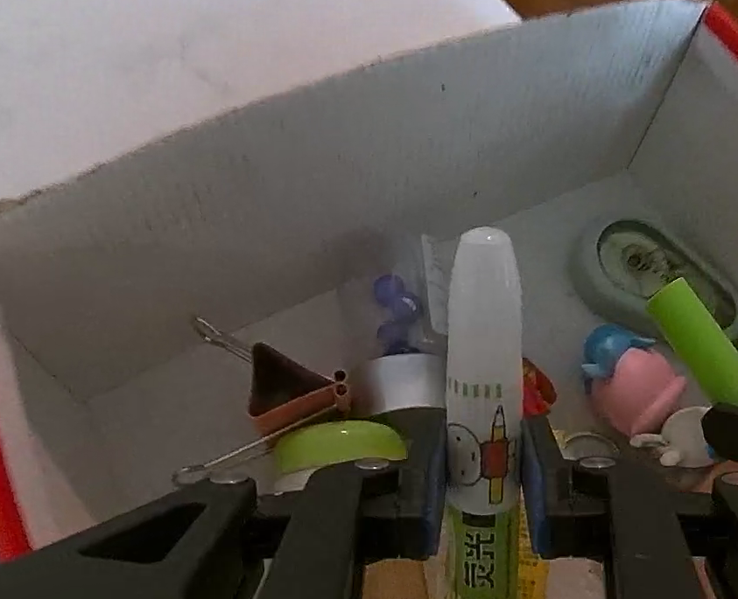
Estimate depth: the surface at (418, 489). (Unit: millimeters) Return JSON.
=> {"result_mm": 101}
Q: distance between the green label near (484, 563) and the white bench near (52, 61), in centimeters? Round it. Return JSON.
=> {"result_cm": 36}
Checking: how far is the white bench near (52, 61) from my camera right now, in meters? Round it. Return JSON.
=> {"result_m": 0.34}
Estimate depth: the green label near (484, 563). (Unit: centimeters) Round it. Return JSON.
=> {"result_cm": 12}
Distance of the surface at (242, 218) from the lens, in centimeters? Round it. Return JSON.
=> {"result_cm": 21}
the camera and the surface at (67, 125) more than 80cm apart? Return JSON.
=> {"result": false}
